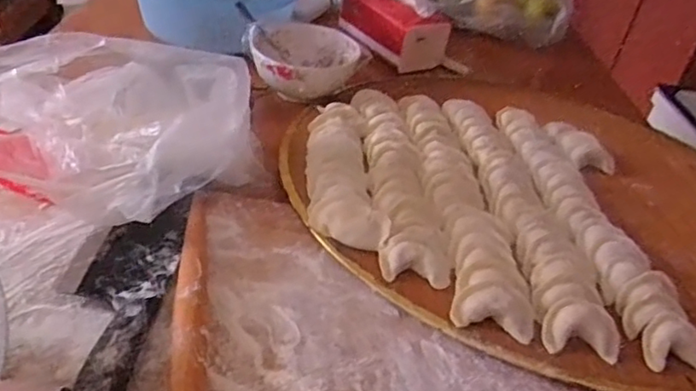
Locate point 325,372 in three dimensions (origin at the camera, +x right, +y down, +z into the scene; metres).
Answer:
(-0.017, 0.121, 0.415)

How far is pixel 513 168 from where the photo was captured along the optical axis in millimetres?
635

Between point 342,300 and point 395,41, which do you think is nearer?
point 342,300

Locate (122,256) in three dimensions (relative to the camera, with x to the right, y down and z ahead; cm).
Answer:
(-17.5, 4.8, 45.1)

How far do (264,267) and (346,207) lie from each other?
0.087 m

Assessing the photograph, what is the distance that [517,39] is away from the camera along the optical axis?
0.937m

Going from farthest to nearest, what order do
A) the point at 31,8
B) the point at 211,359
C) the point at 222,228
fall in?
1. the point at 31,8
2. the point at 222,228
3. the point at 211,359

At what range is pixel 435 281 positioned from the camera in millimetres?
487

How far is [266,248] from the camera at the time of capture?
501 mm

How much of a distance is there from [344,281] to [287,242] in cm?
6.3

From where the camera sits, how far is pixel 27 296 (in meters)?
0.413

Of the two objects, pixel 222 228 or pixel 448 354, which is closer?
pixel 448 354

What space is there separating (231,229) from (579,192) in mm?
337

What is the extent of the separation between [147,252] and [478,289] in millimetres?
255

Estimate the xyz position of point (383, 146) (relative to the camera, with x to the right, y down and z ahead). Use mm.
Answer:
(34, -51, 609)

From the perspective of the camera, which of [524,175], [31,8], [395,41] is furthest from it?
[31,8]

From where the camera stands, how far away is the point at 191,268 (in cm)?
43.5

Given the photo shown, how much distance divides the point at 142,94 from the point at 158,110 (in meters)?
0.024

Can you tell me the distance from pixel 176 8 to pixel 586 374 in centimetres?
65.1

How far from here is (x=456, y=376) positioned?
16.85 inches

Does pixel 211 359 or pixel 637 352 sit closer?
pixel 211 359

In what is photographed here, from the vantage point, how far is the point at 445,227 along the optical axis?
0.535m

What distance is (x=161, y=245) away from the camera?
1.538 feet
